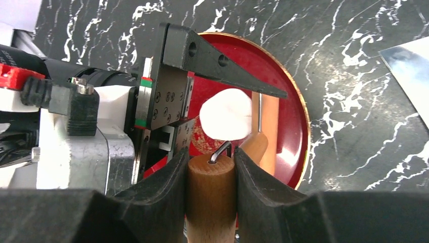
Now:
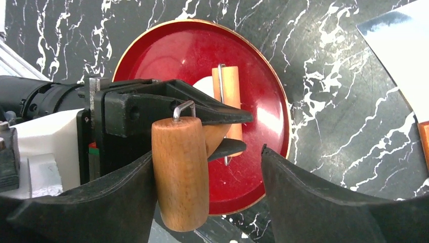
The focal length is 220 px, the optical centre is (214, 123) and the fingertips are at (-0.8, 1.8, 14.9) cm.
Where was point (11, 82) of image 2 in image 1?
[58, 63]
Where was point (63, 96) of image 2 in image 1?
[108, 79]
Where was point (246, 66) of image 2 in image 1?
[269, 81]
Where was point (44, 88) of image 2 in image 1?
[89, 71]
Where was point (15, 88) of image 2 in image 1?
[61, 68]
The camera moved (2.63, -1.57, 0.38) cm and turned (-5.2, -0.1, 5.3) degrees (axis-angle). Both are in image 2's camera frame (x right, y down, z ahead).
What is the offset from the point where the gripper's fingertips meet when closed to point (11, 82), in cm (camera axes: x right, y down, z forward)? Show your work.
Same point in image 1: (58, 63)
Lens distortion: small
Without the rotation = (58, 63) rotated by (5.2, 0.1, -5.3) degrees = (49, 56)
Parallax in x = 49 - 11 = 38 px
Pixels from centre = 49 - 214 = -165 px
Depth = (focal length * move right - pixels from centre * move ahead) / parallax = (220 * 2.63 - (-165) * 0.38) / 38 = (578.6 - (-62.7)) / 38 = 641.3 / 38 = 16.9 cm
Right of the camera: about -15.8 cm
Down from the camera: about -3.2 cm
From the fingertips = (right, down, depth) - fingertips = (-15.8, -3.2, 16.9) - (-0.8, 1.8, 14.9) = (-15.0, -5.0, 2.0) cm
If I closed now, would that point be between the fingertips? no
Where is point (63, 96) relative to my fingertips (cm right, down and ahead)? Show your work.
Same point in image 1: (108, 79)
Lens distortion: small
Without the rotation = (108, 79) rotated by (5.2, 0.1, -5.3) degrees = (102, 68)
Parallax in x = 102 - 63 = 39 px
Pixels from centre = 102 - 214 = -112 px
Depth = (focal length * move right - pixels from centre * move ahead) / parallax = (220 * 2.63 - (-112) * 0.38) / 39 = (578.6 - (-42.56)) / 39 = 621.16 / 39 = 15.9 cm
Right of the camera = (x - centre x) * depth / focal length = (63 - 214) * 15.9 / 220 = -10.9 cm
Down from the camera = (y - centre y) * depth / focal length = (96 - 123) * 15.9 / 220 = -2.0 cm
From the fingertips = (right, down, depth) - fingertips = (-10.9, -2.0, 15.9) - (-0.8, 1.8, 14.9) = (-10.1, -3.8, 1.0) cm
If I closed now, would that point be between the fingertips? no
